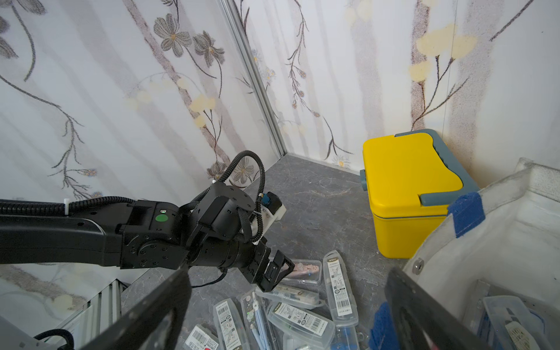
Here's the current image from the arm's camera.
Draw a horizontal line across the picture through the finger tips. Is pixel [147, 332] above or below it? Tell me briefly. In the picture, pixel [147, 332] is below the finger tips.
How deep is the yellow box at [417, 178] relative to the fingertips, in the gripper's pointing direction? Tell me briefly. 25.2cm from the fingertips.
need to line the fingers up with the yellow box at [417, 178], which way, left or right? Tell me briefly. Right, no doubt.
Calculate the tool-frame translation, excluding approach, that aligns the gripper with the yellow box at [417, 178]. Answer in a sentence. It's 23.8cm right and 8.3cm down in the gripper's frame.
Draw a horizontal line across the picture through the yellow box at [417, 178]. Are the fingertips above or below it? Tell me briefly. The fingertips appear below the yellow box at [417, 178] in the picture.
